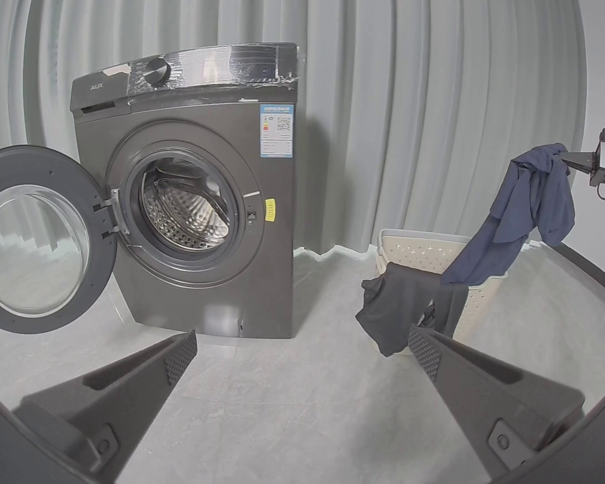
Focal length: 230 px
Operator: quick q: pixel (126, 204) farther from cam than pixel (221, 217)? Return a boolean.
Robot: false
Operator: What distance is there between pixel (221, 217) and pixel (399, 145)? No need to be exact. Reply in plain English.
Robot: They're about 0.89 metres apart.
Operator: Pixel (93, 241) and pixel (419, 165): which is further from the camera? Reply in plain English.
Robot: Pixel (419, 165) is further away.
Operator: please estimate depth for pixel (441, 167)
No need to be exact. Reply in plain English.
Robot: Looks like 1.03 metres.
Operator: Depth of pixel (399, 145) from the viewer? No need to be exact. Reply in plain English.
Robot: Its depth is about 1.00 metres.
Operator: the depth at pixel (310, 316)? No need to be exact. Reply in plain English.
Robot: Its depth is about 0.87 metres.
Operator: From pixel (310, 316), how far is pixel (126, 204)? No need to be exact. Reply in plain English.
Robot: About 0.72 metres.
